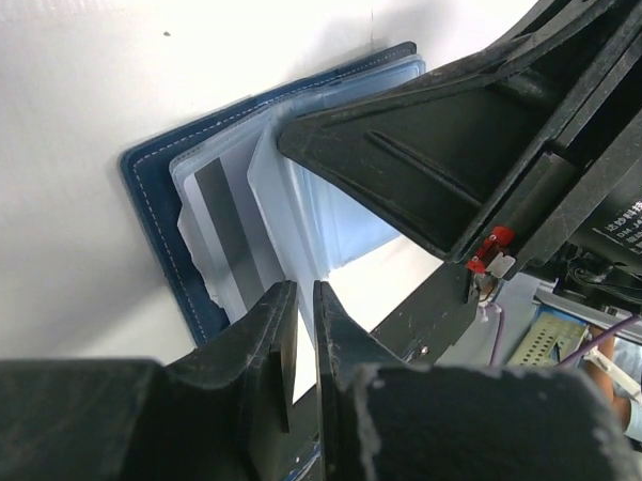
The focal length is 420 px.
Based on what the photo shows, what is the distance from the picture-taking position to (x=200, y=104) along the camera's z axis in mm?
144

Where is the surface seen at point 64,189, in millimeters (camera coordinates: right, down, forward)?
(-75, -15, 120)

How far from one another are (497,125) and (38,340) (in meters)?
0.16

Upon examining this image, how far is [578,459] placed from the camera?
29 millimetres

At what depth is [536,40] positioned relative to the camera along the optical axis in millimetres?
129

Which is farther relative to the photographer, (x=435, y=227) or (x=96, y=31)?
(x=435, y=227)

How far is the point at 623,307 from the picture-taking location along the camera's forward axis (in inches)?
14.46

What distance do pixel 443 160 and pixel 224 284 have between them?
10.0cm

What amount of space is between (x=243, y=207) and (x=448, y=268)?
257mm

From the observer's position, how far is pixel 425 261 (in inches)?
13.26

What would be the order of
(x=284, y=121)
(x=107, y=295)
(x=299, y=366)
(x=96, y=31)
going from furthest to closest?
(x=299, y=366)
(x=284, y=121)
(x=107, y=295)
(x=96, y=31)

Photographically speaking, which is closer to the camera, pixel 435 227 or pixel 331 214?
pixel 435 227

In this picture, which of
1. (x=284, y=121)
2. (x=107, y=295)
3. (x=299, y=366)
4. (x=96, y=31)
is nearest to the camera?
(x=96, y=31)

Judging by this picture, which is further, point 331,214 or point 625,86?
point 331,214

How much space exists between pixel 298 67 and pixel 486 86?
2.97 inches

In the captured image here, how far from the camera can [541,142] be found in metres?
0.13

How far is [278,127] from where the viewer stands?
168mm

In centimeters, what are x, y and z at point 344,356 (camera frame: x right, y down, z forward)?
(0.4, 2.2, 7.8)

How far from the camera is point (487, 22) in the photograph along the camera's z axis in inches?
11.21

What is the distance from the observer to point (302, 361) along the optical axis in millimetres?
247

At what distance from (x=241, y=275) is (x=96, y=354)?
0.06 m

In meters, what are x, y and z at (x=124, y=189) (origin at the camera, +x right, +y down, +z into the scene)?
(-0.063, -0.016, 0.134)

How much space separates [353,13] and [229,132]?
0.08 meters
